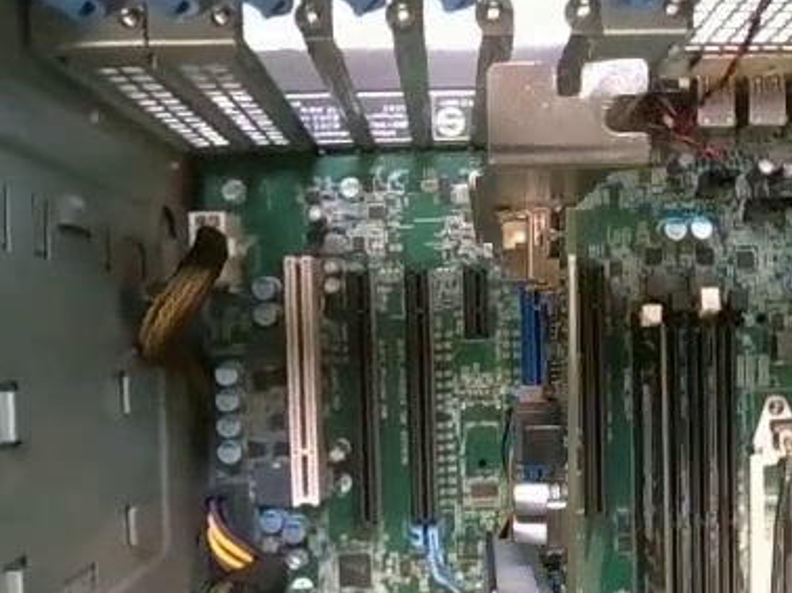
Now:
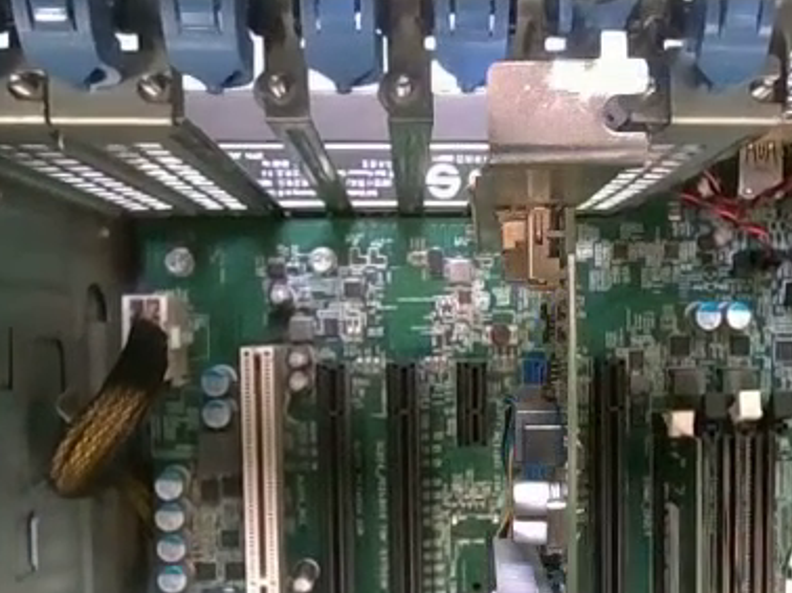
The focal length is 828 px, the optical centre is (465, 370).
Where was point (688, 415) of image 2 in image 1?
[656, 308]
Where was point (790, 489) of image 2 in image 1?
[752, 379]
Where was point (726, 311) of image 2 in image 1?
[690, 223]
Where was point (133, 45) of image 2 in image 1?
out of view
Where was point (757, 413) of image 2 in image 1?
[716, 307]
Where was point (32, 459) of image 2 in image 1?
[125, 326]
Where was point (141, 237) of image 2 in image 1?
[202, 173]
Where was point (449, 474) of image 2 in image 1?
[458, 366]
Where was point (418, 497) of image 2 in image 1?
[432, 386]
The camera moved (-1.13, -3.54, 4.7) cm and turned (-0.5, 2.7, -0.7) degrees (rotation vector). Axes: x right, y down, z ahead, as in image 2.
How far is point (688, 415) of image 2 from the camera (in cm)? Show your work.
In image 1: (656, 308)
Lens distortion: small
With the camera's turn undone = (656, 308) rotated by (0.5, -2.7, 0.7) degrees = (616, 303)
Parallax in y = 303 - 415 = -112 px
Pixels from centre = 303 - 370 = -67 px
Depth = (focal length * move down - pixels from centre * move ahead) / parallax = (828 * (-3.54) - (-67) * 4.7) / (-112) = (-2931.12 - (-314.9)) / (-112) = -2616.22 / (-112) = 23.4 cm
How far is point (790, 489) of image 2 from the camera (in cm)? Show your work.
In image 1: (752, 379)
Lens distortion: small
With the camera's turn undone = (752, 379) rotated by (0.5, -2.7, 0.7) degrees = (709, 375)
Parallax in y = 375 - 489 = -114 px
Pixels from centre = 375 - 370 = 5 px
Depth = (focal length * move down - pixels from centre * move ahead) / parallax = (828 * (-3.54) - 5 * 4.7) / (-114) = (-2931.12 - 23.5) / (-114) = -2954.62 / (-114) = 25.9 cm
